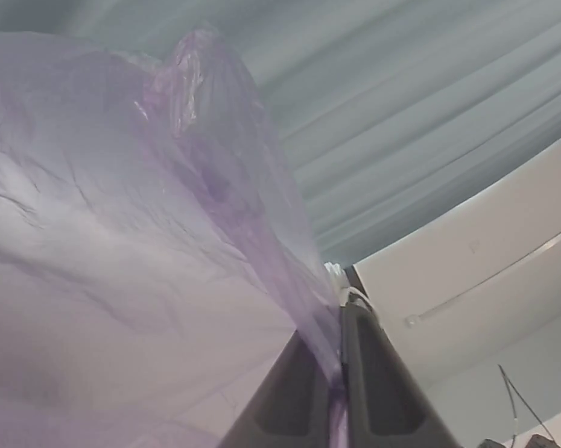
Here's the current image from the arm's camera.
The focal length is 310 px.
**If I drew a straight line from the surface at (396, 41) to the surface at (415, 291), how long would it be? Roughly is fine.**
My estimate is 201 cm.

**Can you tell me whether the surface at (376, 282) or the surface at (548, 102) is closer to the camera?**
The surface at (548, 102), it seems.

**What's the distance from my viewpoint to the surface at (415, 291)? Roughly is fine.**
About 215 cm from the camera.

**What's the camera depth reading for the surface at (381, 55)? Roughly is fine.**
The depth is 51 cm.

**Going by depth from the camera, is the surface at (396, 41) the nearer one relative to the surface at (534, 212)? Write 1 for yes and 0 for no.**
1

**How far off is the surface at (357, 130) from whoever took this picture? Roughly is fine.**
The camera is 72 cm from the surface at (357, 130).

**How far is the surface at (376, 282) to the surface at (534, 212)? Roughly is fine.**
Best guess: 126 cm.

